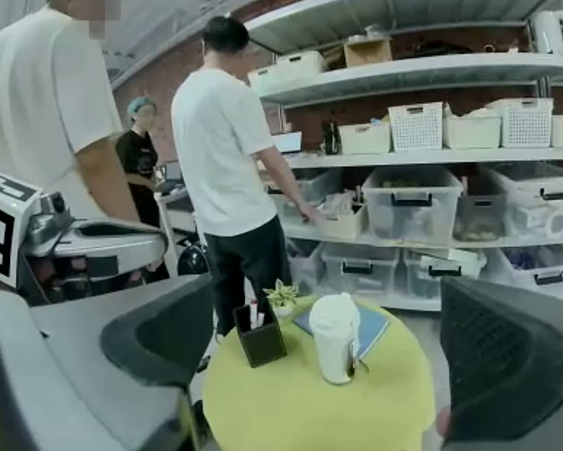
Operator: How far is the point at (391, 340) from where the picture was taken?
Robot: 49.3 cm
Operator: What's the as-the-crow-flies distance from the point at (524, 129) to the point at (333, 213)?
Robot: 99.8 cm
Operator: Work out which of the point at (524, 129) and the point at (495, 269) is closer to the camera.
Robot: The point at (524, 129)
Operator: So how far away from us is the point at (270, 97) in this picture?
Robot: 118.9 cm
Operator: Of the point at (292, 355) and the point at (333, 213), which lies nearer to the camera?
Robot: The point at (292, 355)
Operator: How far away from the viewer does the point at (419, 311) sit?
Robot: 125.1 cm
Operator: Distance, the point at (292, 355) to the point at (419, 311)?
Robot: 112.4 cm
